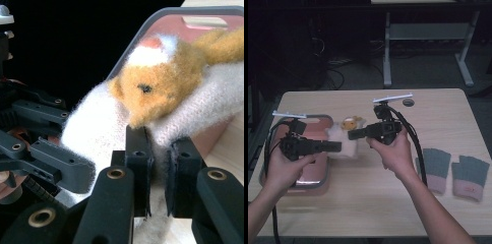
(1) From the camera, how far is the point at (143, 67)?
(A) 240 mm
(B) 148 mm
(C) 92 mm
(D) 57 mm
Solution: (C)
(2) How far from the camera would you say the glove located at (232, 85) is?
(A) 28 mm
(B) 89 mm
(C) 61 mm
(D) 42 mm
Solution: (B)
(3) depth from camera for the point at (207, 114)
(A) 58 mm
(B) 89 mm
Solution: (B)
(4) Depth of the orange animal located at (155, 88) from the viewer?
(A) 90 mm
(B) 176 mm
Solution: (A)
